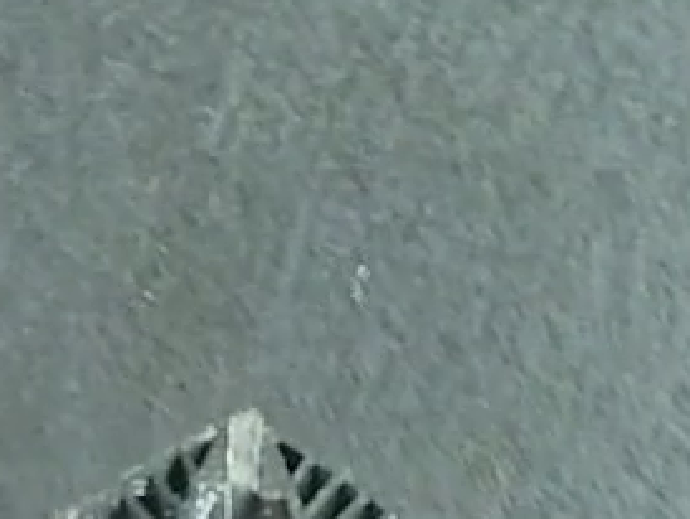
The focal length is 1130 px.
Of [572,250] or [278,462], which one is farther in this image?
[572,250]

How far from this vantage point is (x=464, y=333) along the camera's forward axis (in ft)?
0.471

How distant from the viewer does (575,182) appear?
147 mm

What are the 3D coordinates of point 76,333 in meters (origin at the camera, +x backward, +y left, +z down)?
(-0.145, 0.034, 0.009)

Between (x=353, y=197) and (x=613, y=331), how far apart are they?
37 mm

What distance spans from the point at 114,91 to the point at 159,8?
0.013 metres

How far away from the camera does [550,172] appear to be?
148 millimetres

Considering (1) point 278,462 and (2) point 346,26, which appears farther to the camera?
(2) point 346,26

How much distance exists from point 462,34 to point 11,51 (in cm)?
6.0

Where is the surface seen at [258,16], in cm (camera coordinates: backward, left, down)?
(-15.5, 1.2, -3.3)

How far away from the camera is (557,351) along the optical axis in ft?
0.467

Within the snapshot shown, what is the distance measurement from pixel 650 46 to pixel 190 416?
0.254 ft

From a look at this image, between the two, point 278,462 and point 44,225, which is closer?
point 278,462

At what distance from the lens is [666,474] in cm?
13.8

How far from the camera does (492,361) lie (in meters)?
0.143

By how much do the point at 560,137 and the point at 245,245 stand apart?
0.143 feet

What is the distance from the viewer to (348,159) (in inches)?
5.89

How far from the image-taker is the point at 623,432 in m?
0.140

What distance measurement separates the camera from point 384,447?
14.1 cm

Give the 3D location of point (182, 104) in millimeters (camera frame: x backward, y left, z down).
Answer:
(-152, 22, -21)
